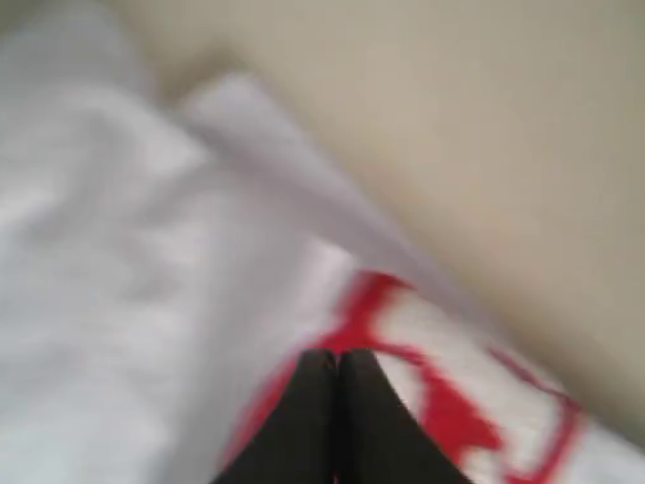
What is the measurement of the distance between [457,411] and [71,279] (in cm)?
13.9

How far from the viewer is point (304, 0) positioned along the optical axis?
0.282 m

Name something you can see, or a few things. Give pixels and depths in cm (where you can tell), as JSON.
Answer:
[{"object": "red printed band", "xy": [464, 423]}, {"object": "crumpled thin white cotton T-shirt", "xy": [81, 324], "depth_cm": 21.2}]

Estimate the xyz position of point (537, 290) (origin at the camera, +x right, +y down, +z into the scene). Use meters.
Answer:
(0.087, 0.020, 0.255)

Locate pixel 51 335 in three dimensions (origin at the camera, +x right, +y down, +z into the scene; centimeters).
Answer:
(-8.7, 3.0, 20.9)

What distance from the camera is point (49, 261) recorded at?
21.6 centimetres

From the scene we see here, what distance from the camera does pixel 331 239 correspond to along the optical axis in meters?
0.243

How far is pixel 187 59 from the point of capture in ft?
0.850

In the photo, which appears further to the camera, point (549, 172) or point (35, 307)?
point (549, 172)

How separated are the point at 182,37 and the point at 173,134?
4.8 centimetres

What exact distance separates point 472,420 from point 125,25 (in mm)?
206

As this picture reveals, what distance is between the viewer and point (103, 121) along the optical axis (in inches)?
9.32

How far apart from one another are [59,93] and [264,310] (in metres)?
0.112

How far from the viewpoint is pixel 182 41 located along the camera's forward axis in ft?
0.859

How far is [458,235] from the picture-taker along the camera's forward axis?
0.840ft

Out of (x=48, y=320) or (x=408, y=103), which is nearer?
(x=48, y=320)

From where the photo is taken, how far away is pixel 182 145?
9.52 inches
